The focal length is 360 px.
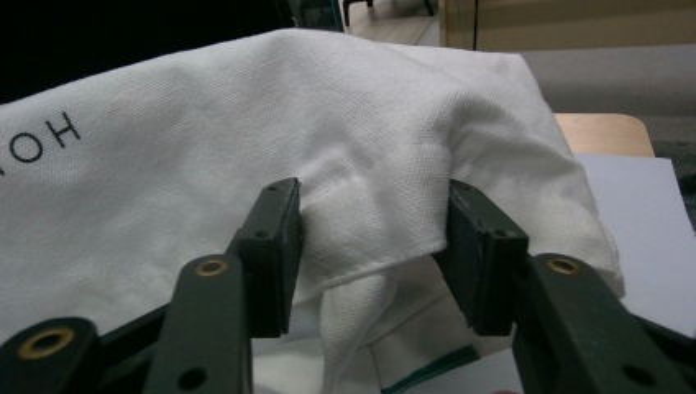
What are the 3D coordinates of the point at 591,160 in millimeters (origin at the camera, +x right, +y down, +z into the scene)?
(213, -33, 307)

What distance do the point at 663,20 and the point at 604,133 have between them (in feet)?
3.81

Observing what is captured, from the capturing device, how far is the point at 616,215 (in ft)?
0.85

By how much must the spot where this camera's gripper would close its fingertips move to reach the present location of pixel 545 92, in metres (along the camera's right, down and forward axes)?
(0.964, -0.521, 1.615)

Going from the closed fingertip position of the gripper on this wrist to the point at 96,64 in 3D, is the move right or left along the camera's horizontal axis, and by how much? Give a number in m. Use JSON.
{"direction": "left", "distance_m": 0.909}

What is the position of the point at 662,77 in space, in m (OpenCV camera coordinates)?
(1.438, -0.546, 1.610)

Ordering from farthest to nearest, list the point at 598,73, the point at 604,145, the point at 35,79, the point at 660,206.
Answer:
the point at 598,73
the point at 35,79
the point at 604,145
the point at 660,206

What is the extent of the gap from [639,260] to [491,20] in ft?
4.25

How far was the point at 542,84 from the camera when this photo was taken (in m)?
1.79

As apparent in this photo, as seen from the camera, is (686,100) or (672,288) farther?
(686,100)

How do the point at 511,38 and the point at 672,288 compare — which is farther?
the point at 511,38

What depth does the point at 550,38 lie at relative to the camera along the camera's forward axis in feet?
4.11

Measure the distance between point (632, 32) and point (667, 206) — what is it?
1.27m

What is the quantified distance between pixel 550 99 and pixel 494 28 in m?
0.59

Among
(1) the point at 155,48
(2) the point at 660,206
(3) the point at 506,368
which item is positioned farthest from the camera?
(1) the point at 155,48

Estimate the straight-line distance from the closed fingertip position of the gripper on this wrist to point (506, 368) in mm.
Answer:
146

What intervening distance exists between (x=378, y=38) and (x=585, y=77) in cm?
156.4

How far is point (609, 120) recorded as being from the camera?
0.37 m

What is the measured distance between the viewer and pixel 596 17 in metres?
1.16

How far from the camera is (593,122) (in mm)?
376

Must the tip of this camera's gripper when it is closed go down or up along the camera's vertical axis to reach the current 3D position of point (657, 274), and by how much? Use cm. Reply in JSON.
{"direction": "down", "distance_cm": 4.0}

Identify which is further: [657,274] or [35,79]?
[35,79]

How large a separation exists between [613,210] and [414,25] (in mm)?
2997

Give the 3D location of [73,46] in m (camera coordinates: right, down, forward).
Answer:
(-0.930, -0.514, 1.201)

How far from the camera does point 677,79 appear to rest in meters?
1.57

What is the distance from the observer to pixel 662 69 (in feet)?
5.43

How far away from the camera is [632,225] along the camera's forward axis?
25.0 centimetres
